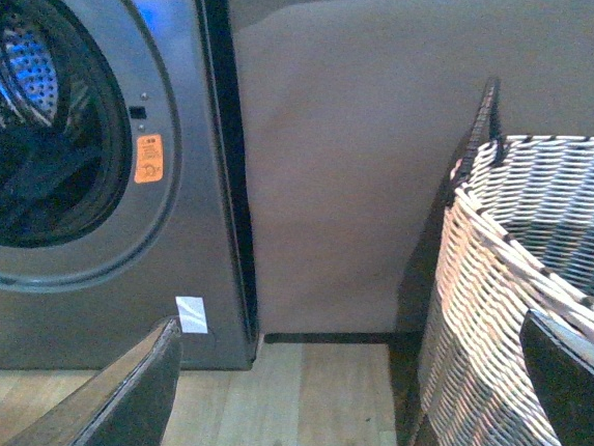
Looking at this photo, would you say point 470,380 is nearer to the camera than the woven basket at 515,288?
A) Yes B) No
B)
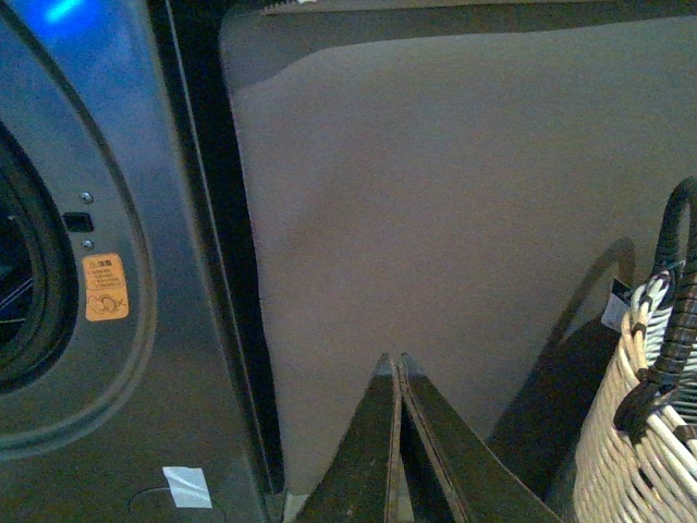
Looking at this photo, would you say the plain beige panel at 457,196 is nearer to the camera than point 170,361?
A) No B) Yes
B)
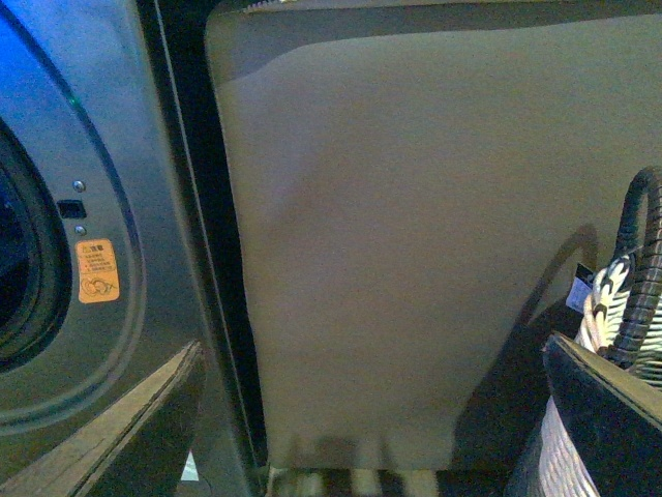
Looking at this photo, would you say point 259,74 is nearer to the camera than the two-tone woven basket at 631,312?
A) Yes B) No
B)
